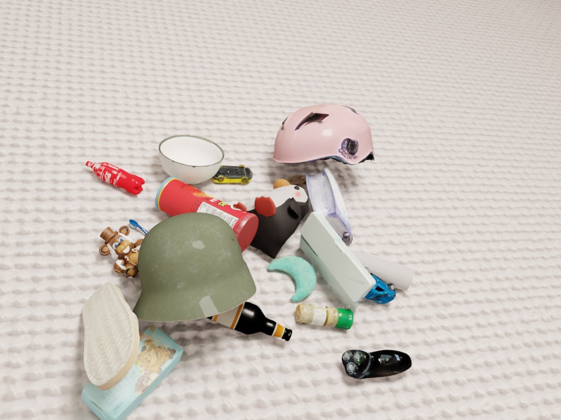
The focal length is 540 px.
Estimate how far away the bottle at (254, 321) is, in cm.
102.2
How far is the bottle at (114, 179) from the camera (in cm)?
121.1
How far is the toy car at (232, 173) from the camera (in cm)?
130.1
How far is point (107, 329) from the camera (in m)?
0.87
